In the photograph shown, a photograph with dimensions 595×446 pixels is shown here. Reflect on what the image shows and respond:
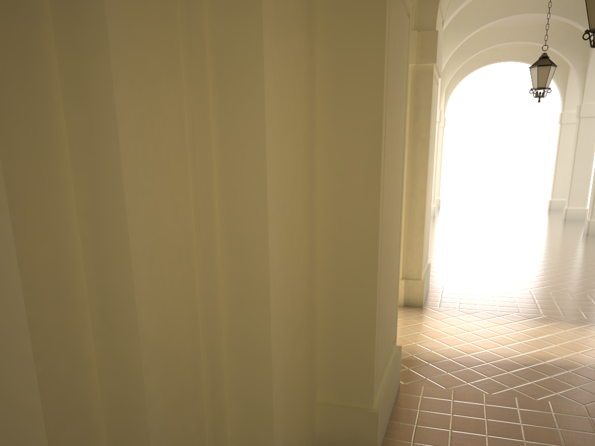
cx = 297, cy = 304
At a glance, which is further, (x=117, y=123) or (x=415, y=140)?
(x=415, y=140)

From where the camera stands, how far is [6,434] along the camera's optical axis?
7.28ft

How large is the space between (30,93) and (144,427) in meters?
1.50

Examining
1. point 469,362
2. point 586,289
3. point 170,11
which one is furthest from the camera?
point 586,289

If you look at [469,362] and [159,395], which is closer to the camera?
[159,395]

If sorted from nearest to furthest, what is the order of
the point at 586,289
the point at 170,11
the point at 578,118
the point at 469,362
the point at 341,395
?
the point at 170,11 < the point at 341,395 < the point at 469,362 < the point at 586,289 < the point at 578,118

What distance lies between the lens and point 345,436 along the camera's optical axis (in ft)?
13.3

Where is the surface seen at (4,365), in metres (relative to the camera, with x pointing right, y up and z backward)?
(-1.21, -0.25, -2.11)

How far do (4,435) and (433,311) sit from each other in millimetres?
6615

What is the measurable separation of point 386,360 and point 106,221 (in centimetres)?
309

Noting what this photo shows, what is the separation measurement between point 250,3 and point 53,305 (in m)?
1.72

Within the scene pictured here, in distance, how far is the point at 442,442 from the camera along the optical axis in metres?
4.28

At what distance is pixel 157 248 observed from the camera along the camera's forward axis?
237cm

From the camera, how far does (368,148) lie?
11.4 ft

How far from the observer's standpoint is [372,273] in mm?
3685

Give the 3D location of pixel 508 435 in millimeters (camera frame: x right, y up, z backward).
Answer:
(1812, -1130, -4365)

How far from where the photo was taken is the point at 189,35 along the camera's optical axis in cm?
243

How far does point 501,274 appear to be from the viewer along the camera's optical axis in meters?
10.3

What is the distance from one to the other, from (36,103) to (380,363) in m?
3.04

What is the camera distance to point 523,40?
58.0ft

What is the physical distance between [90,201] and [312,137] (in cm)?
173

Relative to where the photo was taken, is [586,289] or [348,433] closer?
[348,433]

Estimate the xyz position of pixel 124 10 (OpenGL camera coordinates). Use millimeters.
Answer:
(-689, 1173, -2029)
